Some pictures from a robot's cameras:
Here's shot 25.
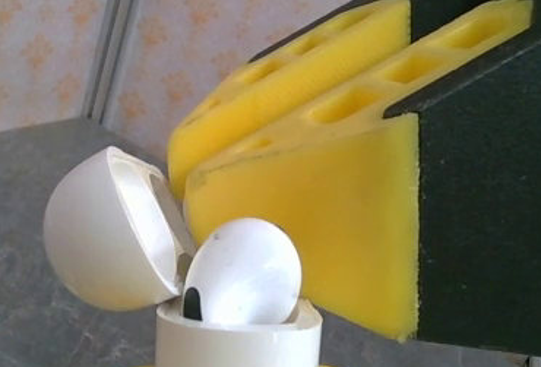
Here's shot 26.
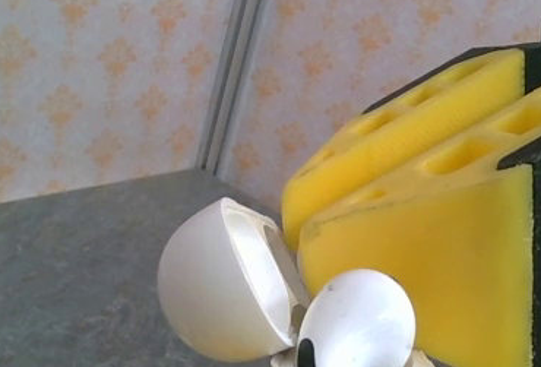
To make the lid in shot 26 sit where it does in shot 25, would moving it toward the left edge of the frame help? yes
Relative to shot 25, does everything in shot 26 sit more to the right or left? right
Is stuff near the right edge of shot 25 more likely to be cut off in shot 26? yes
